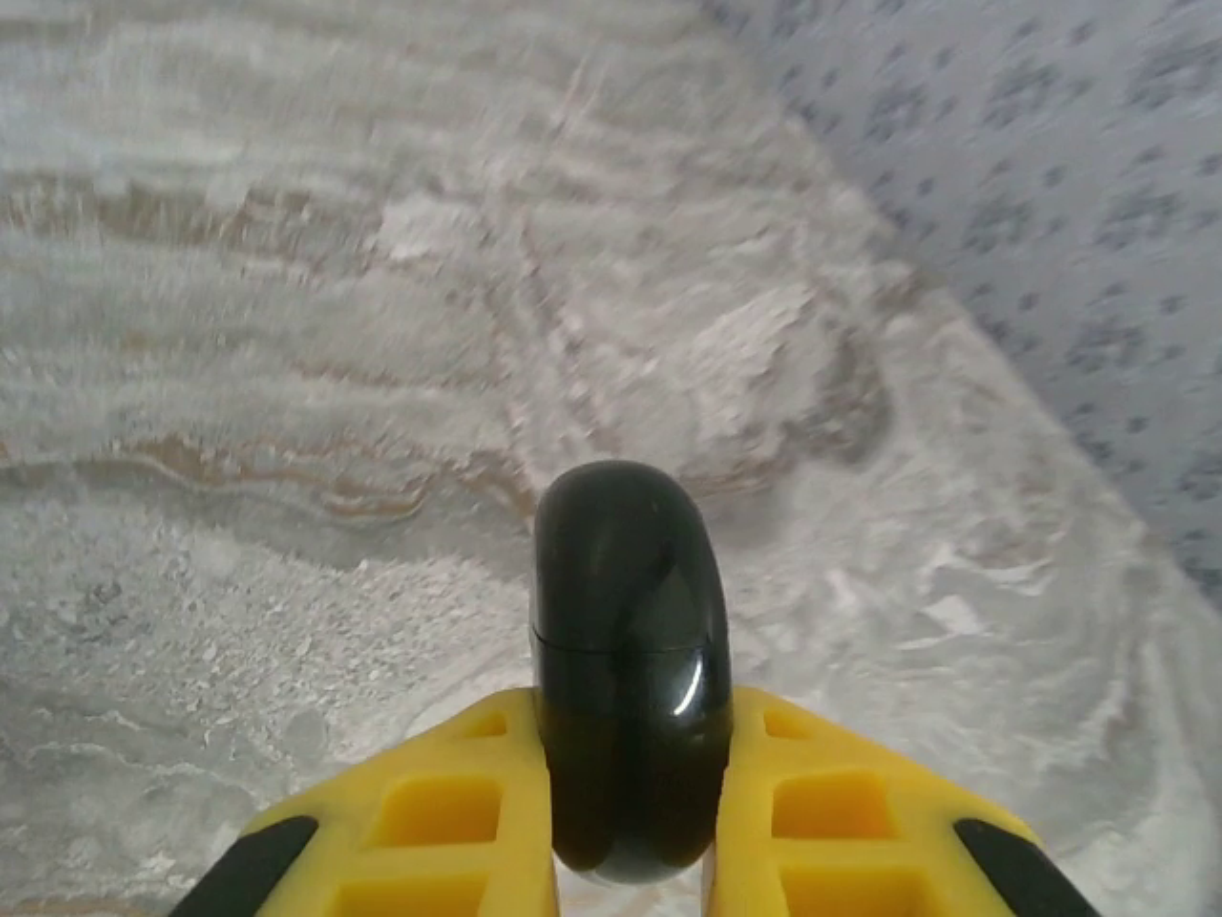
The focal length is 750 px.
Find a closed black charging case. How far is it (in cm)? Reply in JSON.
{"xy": [632, 669], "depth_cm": 7.1}
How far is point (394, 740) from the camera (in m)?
0.20
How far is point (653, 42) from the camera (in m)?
0.50
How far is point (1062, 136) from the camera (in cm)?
50.1
